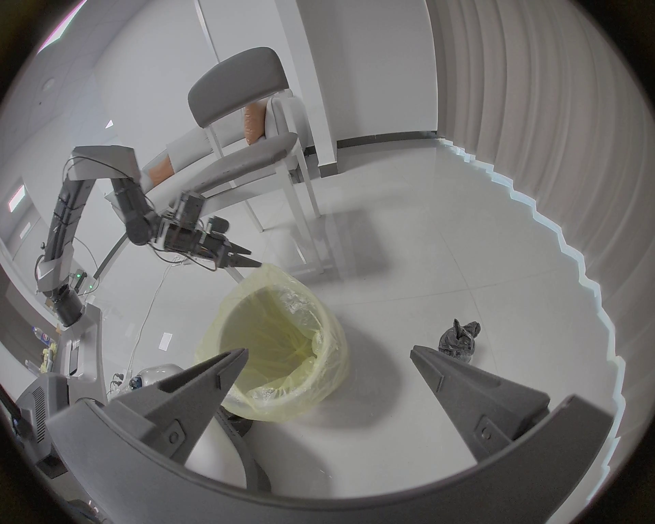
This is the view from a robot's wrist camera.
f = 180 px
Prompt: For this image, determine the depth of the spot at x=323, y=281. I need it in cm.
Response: 64

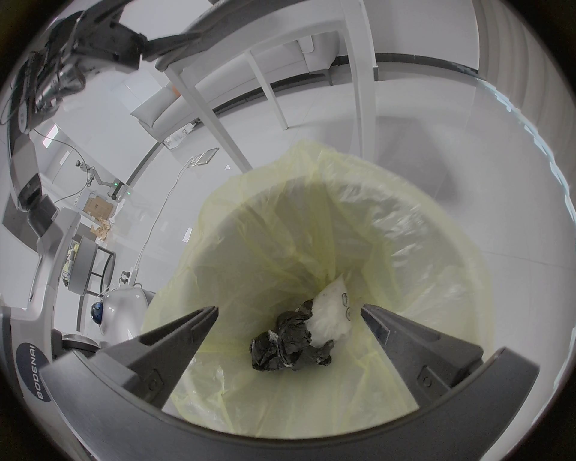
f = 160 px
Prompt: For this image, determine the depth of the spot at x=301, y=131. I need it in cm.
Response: 59

